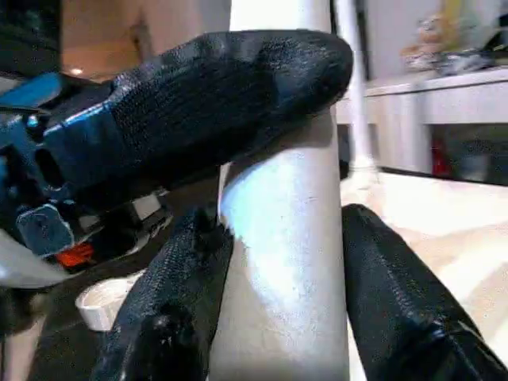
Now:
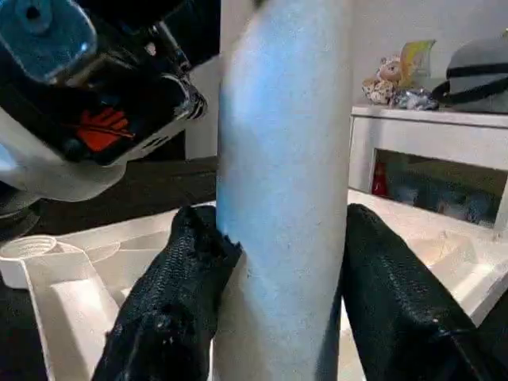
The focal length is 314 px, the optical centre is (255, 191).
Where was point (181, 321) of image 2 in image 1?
on the gripper
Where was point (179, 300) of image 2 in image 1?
on the gripper
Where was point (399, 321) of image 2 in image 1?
on the gripper
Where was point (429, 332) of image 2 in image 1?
on the gripper
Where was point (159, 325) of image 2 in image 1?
on the gripper
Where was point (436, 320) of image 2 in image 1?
on the gripper
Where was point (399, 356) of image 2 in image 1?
on the gripper
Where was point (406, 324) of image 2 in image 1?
on the gripper
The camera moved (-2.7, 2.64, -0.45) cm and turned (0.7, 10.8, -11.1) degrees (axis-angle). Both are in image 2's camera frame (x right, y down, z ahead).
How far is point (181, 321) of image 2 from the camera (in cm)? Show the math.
In image 1: it moves with the camera, so can't triangulate
Depth ≈ 6.4 cm
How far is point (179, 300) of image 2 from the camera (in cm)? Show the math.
In image 1: it moves with the camera, so can't triangulate
Depth ≈ 6.7 cm
